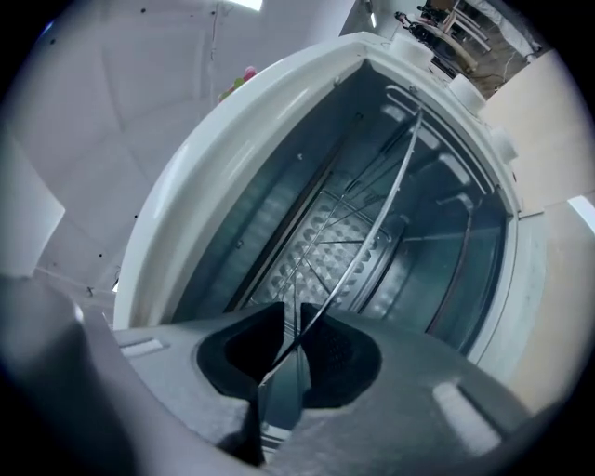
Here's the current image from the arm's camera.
How far is the spot at x=304, y=262 from the spot at x=359, y=191? [mm] Just the number. -> 177
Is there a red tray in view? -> No
Find the embossed baking tray. Give the pixel, then the depth in mm. -> x=321, y=255, 291 mm
Say which is more distant from the camera: the spot at x=365, y=190 or the spot at x=370, y=278. -> spot at x=370, y=278
